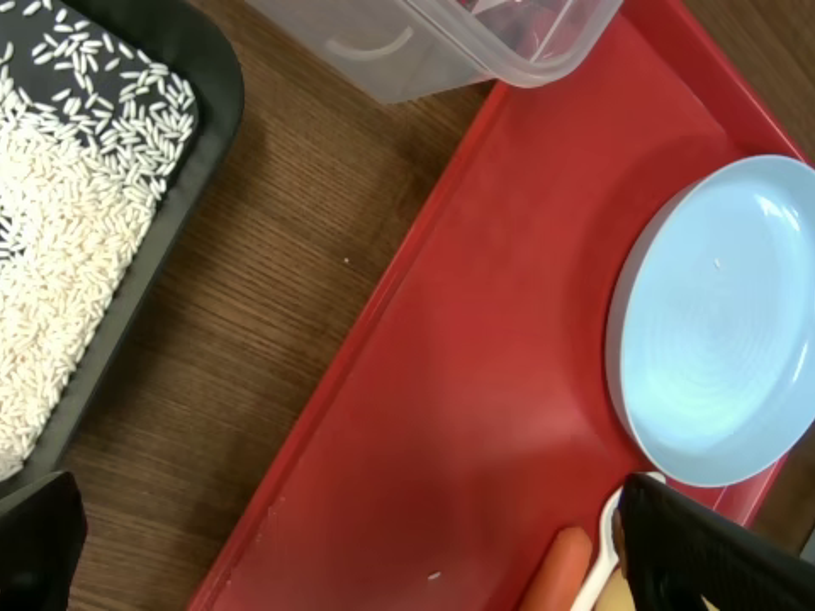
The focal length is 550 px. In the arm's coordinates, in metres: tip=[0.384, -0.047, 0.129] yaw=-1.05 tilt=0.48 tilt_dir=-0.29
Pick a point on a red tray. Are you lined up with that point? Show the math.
Red tray: at (457, 452)
Where the gripper would land: (230, 344)
Error right in the image ≈ 0.108 m
Error up in the image ≈ -0.059 m
Image right, in the arm's axes = (cos(yaw), sin(yaw)) = (cos(-1.05), sin(-1.05)) = (0.498, -0.867)
Image up, in the arm's axes = (-sin(yaw), cos(yaw)) = (0.867, 0.498)
Move = error right × image right + error up × image up = 0.108 × (0.498, -0.867) + (-0.059) × (0.867, 0.498) = (0.003, -0.123) m
Target = tip + move = (0.384, -0.047) + (0.003, -0.123) = (0.387, -0.170) m
Length of the move = √(0.003² + (-0.123)²) = 0.123 m
Lined up (within 0.02 m)? 0.123 ≥ 0.02, so no
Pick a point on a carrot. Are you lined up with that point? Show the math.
Carrot: at (562, 571)
Where the gripper would land: (230, 344)
Error right in the image ≈ 0.166 m
Error up in the image ≈ -0.128 m
Image right, in the arm's axes = (cos(yaw), sin(yaw)) = (cos(-1.05), sin(-1.05)) = (0.498, -0.867)
Image up, in the arm's axes = (-sin(yaw), cos(yaw)) = (0.867, 0.498)
Move = error right × image right + error up × image up = 0.166 × (0.498, -0.867) + (-0.128) × (0.867, 0.498) = (-0.028, -0.208) m
Target = tip + move = (0.384, -0.047) + (-0.028, -0.208) = (0.356, -0.255) m
Length of the move = √((-0.028)² + (-0.208)²) = 0.210 m
Lined up (within 0.02 m)? 0.210 ≥ 0.02, so no
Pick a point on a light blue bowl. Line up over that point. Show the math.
Light blue bowl: at (736, 294)
Where the gripper would land: (230, 344)
Error right in the image ≈ 0.291 m
Error up in the image ≈ 0.014 m
Image right, in the arm's axes = (cos(yaw), sin(yaw)) = (cos(-1.05), sin(-1.05)) = (0.498, -0.867)
Image up, in the arm's axes = (-sin(yaw), cos(yaw)) = (0.867, 0.498)
Move = error right × image right + error up × image up = 0.291 × (0.498, -0.867) + 0.014 × (0.867, 0.498) = (0.157, -0.245) m
Target = tip + move = (0.384, -0.047) + (0.157, -0.245) = (0.541, -0.292) m
Length of the move = √(0.157² + (-0.245)²) = 0.291 m
Lined up before the move (within 0.02 m)? 0.291 ≥ 0.02, so no
